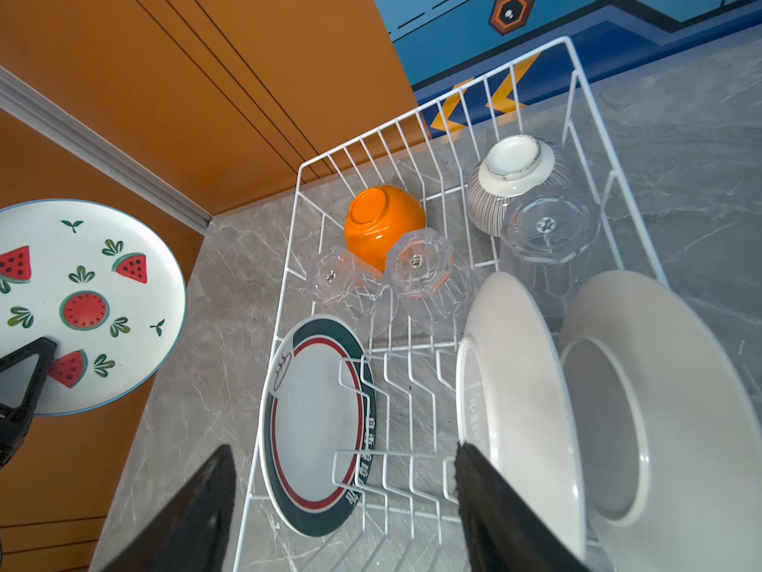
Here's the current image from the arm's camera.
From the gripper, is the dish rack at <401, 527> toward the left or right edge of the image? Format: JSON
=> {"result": "right"}
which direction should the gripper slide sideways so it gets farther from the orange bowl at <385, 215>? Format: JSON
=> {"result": "left"}
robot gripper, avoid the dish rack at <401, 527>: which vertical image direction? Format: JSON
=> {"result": "up"}
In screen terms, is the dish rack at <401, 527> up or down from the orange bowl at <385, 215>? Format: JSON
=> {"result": "down"}
